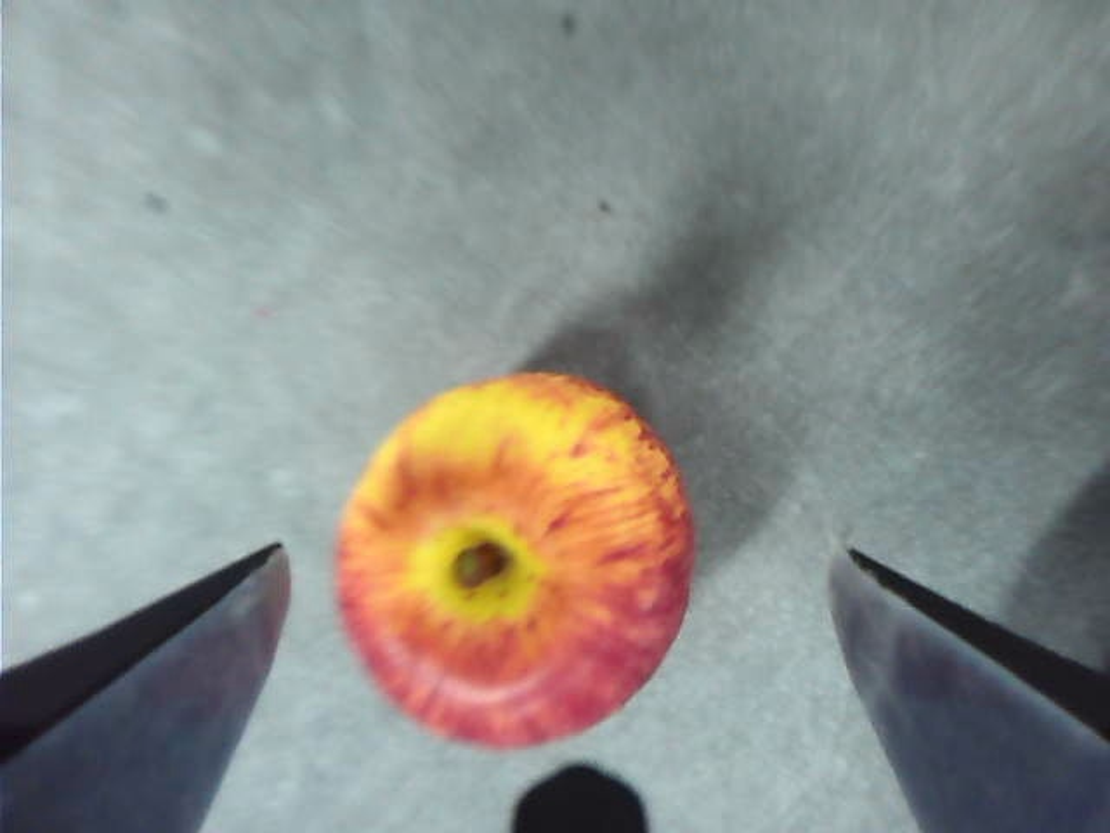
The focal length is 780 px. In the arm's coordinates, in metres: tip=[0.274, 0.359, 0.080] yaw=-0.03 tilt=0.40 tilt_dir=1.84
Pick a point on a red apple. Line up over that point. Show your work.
Red apple: pixel (514, 557)
Spot straight below the gripper: (570, 560)
Error right in the picture ≈ -0.011 m
Error up in the picture ≈ 0.000 m
Picture right, in the arm's axes = (cos(yaw), sin(yaw)) = (cos(-0.03), sin(-0.03)) = (1.000, -0.030)
Picture up, in the arm's axes = (-sin(yaw), cos(yaw)) = (0.030, 1.000)
Move = error right * picture right + error up * picture up = -0.011 * (1.000, -0.030) + 0.000 * (0.030, 1.000) = (-0.011, 0.000) m
Target = tip + move = (0.274, 0.359) + (-0.011, 0.000) = (0.263, 0.359) m
Length of the move = sqrt((-0.011)^2 + 0.000^2) = 0.011 m
Lined up before moving (within 0.02 m)? 0.011 < 0.02, so yes
